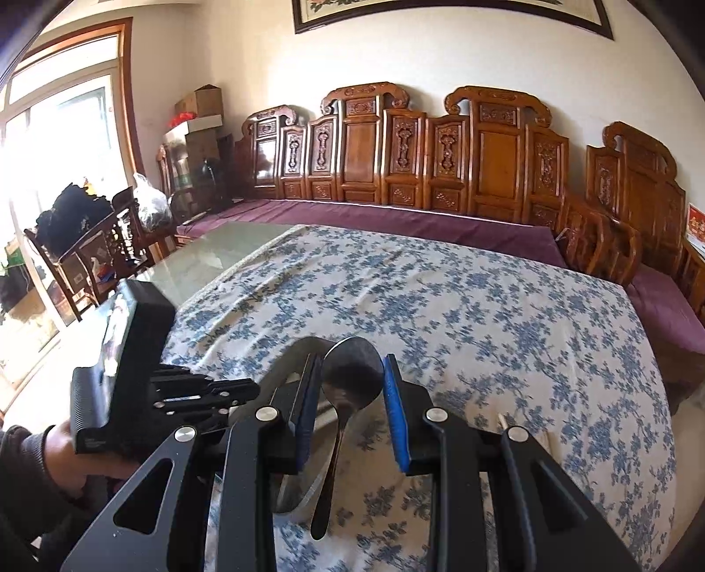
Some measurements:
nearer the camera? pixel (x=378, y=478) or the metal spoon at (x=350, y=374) The metal spoon at (x=350, y=374), it seems.
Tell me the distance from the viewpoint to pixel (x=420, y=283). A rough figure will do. Roughly 52 cm.
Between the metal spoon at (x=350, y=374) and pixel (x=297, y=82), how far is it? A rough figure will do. Roughly 184 cm.
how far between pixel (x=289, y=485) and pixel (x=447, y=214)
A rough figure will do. 119 cm or so.
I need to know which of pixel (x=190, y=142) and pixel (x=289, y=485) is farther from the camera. Pixel (x=190, y=142) is the farther one.
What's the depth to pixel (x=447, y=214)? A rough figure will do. About 114 cm from the camera.
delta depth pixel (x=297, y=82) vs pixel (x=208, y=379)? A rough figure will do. 107 cm behind.
